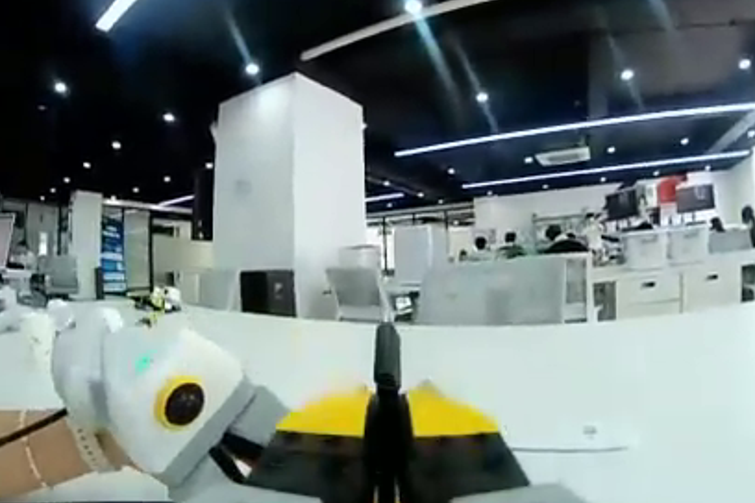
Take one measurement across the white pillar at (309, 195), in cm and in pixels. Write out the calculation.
Real size ≈ 141.1 cm
Endpoints: (215, 195), (363, 195)
Size in pixels = 363 - 215 = 148 px
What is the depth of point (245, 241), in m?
3.19
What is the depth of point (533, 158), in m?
4.88
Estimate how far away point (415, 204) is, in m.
5.41
